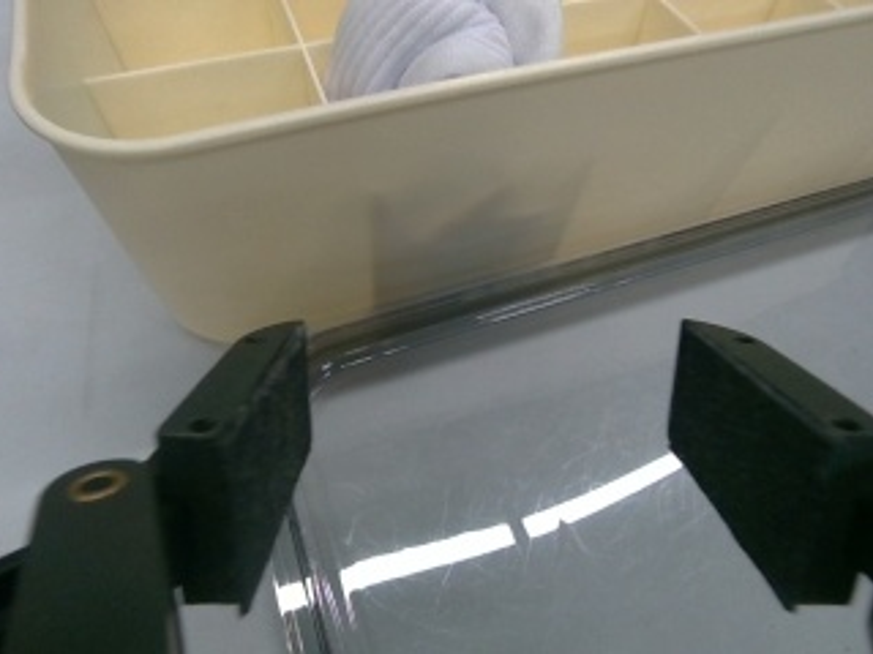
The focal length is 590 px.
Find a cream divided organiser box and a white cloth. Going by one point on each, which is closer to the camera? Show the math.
Cream divided organiser box: at (298, 205), depth ≈ 12.3 cm
White cloth: at (410, 42), depth ≈ 14.8 cm
Depths: 12.3 < 14.8
Answer: cream divided organiser box
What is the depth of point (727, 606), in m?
0.134
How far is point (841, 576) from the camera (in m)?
0.071
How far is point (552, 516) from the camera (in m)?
0.144
